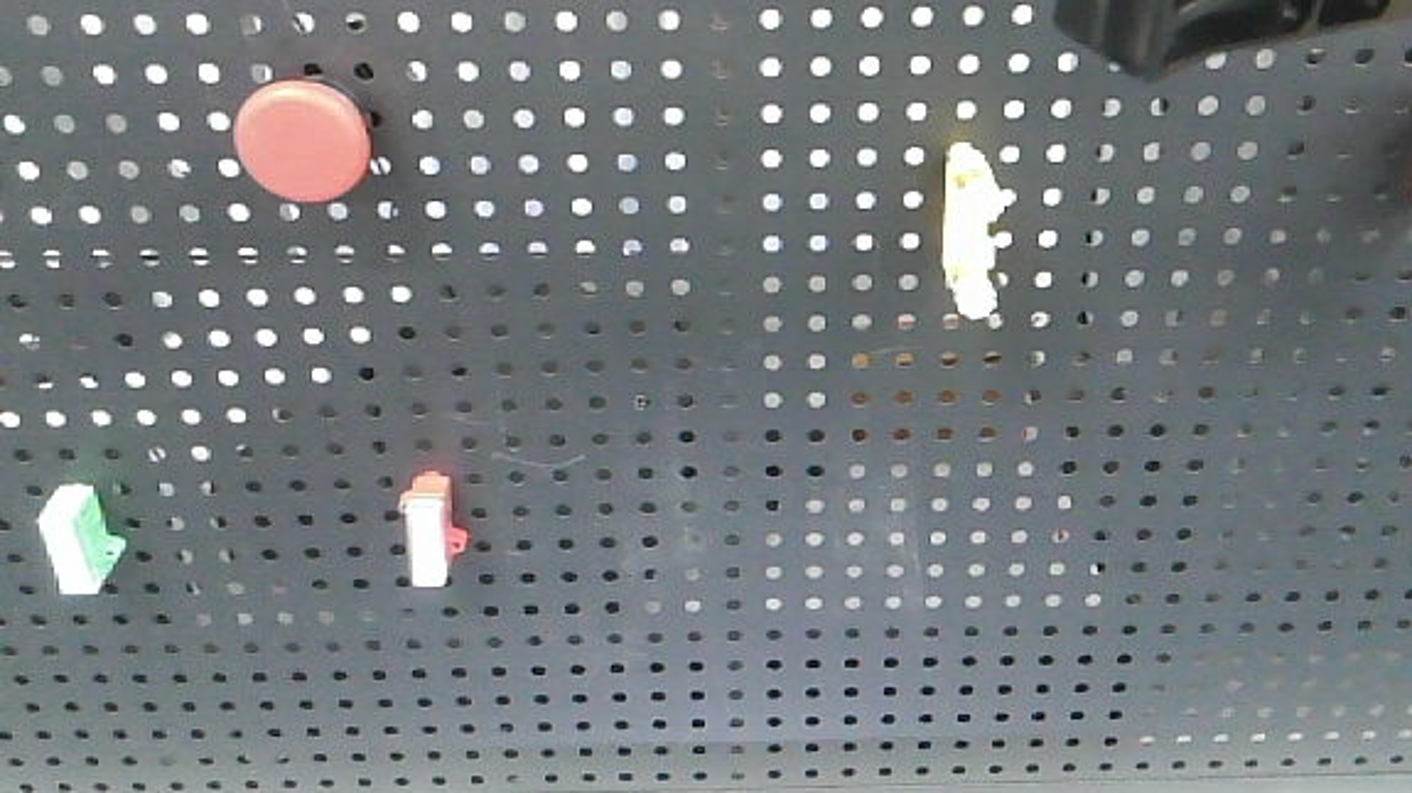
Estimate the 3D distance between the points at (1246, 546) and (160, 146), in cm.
41.8
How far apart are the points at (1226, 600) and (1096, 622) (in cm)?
5.2
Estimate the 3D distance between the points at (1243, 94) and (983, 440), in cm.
15.2
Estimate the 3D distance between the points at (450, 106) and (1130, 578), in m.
0.314
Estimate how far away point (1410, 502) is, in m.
0.465
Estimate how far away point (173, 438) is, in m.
0.435
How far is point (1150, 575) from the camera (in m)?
0.480
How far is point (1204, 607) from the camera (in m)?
0.486
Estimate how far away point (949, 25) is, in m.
0.379
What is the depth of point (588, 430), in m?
0.441
